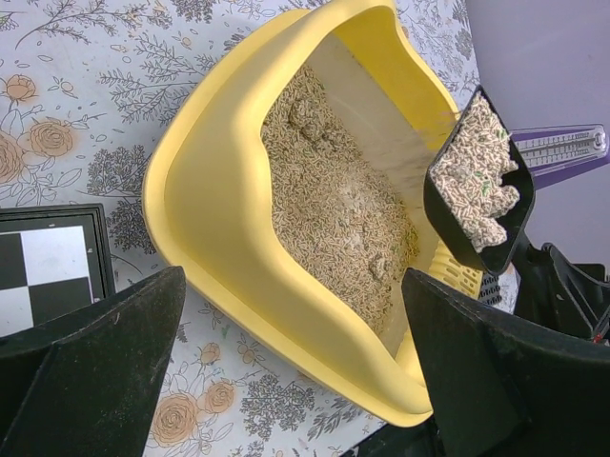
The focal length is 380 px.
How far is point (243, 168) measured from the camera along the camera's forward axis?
0.639 feet

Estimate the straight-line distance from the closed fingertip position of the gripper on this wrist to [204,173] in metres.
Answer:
0.10

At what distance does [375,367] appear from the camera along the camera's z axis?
0.887 ft

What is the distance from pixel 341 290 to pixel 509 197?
0.20 meters

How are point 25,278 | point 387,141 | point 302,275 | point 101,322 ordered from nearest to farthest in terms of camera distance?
1. point 101,322
2. point 302,275
3. point 25,278
4. point 387,141

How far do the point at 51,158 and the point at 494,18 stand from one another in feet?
2.54

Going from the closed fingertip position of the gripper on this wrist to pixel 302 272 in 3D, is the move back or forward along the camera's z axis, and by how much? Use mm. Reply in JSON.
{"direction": "forward", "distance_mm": 69}

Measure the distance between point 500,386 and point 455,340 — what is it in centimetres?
2.3

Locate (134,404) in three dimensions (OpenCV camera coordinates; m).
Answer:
(-0.046, 0.049, 0.104)

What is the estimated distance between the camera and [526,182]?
0.30m

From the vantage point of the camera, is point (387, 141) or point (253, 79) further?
point (387, 141)

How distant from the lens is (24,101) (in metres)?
0.27

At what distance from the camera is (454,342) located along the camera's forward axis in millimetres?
101

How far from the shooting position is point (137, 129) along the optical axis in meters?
0.31

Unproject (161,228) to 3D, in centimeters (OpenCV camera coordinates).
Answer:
(-8.4, -0.2, 23.0)

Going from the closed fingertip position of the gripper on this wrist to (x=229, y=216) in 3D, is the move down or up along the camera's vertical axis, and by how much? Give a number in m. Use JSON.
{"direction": "up", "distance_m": 0.026}

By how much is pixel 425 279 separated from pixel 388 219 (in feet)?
1.17

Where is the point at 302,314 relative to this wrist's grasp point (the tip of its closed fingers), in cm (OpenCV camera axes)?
(0.5, 3.5, 9.0)

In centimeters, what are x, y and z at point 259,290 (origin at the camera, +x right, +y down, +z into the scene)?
(-2.4, 3.7, 23.8)

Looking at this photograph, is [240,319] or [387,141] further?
[387,141]

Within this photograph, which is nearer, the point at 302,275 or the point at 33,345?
the point at 33,345

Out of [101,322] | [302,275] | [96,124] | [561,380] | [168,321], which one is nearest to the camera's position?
[561,380]

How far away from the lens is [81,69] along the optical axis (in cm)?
29.1

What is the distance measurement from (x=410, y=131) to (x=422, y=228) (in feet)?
0.45

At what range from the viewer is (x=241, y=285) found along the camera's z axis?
243 millimetres

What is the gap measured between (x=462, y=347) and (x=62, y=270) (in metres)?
0.26

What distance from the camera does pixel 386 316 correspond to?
17.82 inches
